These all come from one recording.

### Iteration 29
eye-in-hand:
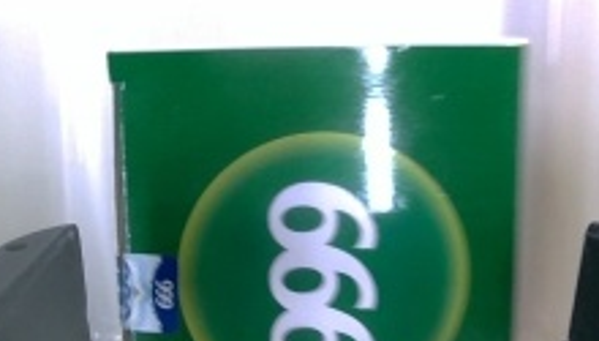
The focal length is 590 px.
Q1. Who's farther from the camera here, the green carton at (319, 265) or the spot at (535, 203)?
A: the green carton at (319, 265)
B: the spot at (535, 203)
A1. B

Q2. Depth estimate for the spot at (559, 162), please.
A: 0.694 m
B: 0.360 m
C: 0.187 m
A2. C

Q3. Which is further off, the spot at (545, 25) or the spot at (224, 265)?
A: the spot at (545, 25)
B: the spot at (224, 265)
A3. A


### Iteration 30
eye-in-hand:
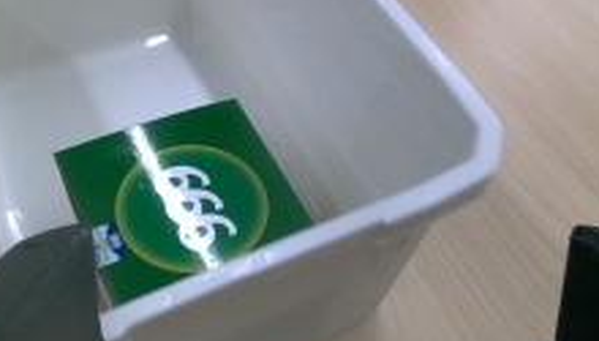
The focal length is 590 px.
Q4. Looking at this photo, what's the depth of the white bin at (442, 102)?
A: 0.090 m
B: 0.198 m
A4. B

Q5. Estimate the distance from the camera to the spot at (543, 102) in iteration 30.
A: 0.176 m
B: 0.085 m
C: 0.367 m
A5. C

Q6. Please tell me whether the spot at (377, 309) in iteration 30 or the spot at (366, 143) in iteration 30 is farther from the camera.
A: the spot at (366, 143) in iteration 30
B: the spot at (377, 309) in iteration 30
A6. B

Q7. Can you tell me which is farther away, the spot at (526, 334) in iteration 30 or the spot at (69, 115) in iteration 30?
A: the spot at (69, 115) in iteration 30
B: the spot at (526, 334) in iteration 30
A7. A

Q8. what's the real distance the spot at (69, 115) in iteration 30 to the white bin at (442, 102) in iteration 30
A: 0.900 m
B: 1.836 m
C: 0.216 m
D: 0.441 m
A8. C

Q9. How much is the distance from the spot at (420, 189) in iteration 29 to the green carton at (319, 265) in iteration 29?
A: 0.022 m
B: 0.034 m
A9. A

